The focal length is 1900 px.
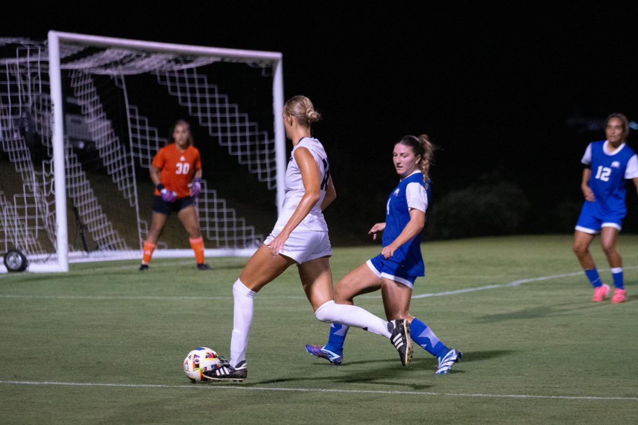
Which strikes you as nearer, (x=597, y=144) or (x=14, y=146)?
(x=597, y=144)

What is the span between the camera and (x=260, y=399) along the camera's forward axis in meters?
10.7

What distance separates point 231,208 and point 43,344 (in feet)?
128

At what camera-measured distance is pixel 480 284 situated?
24.2 m

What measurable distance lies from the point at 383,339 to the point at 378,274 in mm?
2500

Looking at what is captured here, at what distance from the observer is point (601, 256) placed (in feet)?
106

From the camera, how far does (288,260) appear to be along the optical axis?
37.4ft

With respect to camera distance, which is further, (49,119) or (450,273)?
(49,119)

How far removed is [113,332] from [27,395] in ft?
17.1

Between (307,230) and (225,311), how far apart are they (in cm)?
787

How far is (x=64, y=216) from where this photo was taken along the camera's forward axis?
27.1 metres

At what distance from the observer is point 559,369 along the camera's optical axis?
1235 cm

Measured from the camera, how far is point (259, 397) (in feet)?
35.5

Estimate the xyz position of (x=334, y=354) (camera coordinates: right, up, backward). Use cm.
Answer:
(10, -98, -1307)

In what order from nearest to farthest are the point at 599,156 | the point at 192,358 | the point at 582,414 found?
the point at 582,414, the point at 192,358, the point at 599,156

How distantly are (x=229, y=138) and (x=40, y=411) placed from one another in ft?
82.2

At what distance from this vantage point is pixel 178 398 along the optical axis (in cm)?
1072

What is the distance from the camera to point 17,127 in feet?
104

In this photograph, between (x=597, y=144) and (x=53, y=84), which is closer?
(x=597, y=144)

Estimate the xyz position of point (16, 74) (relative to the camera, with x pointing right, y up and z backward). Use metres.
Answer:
(-5.16, 2.36, -32.44)

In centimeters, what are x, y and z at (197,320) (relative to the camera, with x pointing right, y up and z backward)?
(-113, -101, -1773)

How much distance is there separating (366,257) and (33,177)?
6.21 meters

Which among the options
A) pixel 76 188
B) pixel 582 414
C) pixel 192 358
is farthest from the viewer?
pixel 76 188
